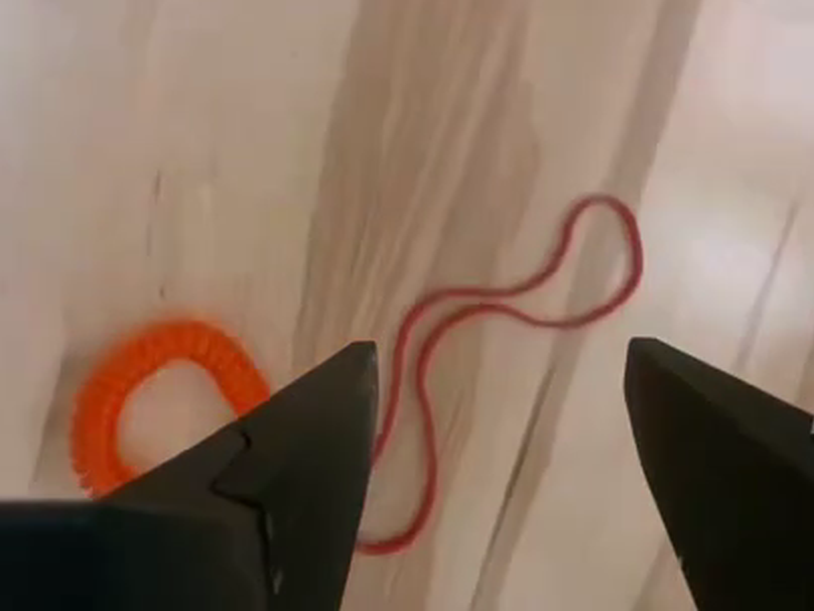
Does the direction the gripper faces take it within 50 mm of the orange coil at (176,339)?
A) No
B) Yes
A
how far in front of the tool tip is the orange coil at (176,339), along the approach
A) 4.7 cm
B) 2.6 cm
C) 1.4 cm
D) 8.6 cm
A
